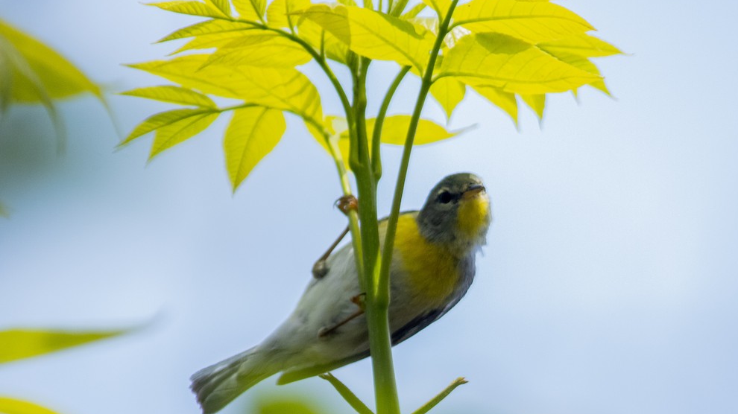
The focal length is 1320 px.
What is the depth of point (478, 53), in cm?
18.7
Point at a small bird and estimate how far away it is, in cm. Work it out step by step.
Pixel: (341, 298)
Endpoints: (204, 408), (488, 210)
Apparent span = √((488 - 204)² + (408 - 210)²) = 346 px
Real span ≈ 10.2 cm
Distance = focal length · real span / apparent span = 1320 · 10.2 / 346 = 38.9 cm
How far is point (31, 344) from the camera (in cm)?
13.3
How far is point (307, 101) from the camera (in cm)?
21.0
